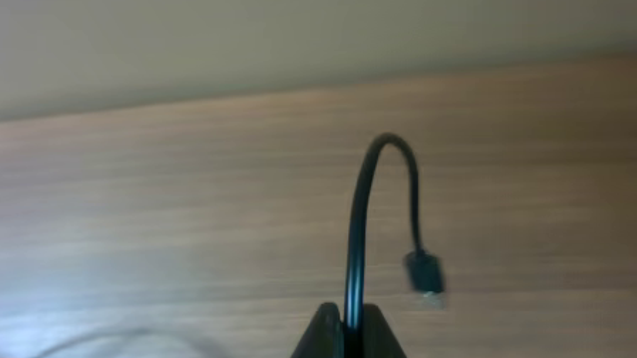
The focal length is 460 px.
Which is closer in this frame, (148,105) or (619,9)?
(619,9)

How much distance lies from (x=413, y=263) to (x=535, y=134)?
17.9 centimetres

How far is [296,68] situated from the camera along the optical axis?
508mm

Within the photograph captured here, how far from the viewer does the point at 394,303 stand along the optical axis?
0.37 m

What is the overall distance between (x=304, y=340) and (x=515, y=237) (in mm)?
347

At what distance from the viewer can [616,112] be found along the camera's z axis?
1.401ft

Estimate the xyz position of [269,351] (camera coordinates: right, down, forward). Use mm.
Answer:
(-37, 133, 365)

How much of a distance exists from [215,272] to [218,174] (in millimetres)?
102

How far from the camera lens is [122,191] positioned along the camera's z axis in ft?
1.54

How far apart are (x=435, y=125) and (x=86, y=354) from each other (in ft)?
1.20

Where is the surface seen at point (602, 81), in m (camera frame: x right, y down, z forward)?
(0.292, -0.100, 0.449)

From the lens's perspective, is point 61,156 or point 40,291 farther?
point 61,156

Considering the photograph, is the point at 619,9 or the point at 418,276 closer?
the point at 418,276

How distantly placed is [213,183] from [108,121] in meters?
0.16

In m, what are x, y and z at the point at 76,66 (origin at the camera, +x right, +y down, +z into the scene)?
(-0.256, -0.120, 0.500)

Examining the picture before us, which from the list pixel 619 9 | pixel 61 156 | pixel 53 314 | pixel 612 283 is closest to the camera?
pixel 612 283

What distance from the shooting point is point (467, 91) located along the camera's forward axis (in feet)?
1.54

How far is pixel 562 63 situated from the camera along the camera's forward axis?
0.47m

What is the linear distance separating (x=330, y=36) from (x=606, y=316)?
35.0cm

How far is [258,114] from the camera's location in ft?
1.63

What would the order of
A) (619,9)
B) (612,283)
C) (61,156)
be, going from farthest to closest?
(61,156)
(619,9)
(612,283)

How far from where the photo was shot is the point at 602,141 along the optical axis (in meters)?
0.41

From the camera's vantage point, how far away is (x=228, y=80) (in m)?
0.52
